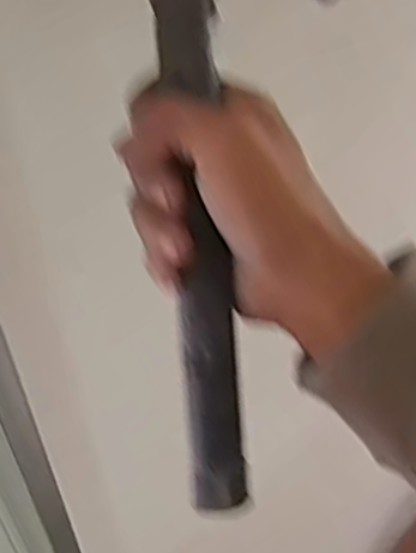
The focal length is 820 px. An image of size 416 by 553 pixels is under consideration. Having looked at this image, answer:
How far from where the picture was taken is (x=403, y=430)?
36.4cm

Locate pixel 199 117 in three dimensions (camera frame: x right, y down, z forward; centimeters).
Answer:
(-0.4, -6.5, 35.1)

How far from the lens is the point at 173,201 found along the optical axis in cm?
36.3

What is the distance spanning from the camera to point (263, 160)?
348 millimetres

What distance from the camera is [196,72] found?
1.224ft

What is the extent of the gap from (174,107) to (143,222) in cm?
5.2

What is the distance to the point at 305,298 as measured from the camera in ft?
1.184

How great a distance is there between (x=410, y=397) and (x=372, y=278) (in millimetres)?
55

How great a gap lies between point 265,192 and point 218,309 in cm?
6.0

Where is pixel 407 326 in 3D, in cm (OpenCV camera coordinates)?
(8.5, 2.2, 35.8)

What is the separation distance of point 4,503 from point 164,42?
1.325 feet

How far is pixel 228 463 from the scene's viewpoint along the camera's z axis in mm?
375

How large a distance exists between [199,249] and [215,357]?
0.165 feet

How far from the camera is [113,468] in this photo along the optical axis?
0.717 meters

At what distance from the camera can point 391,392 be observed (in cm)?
36.1

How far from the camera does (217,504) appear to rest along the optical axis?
0.370 metres

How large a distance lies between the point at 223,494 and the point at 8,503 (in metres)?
0.322

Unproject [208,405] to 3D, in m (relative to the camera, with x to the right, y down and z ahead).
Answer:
(0.000, 0.060, 0.374)
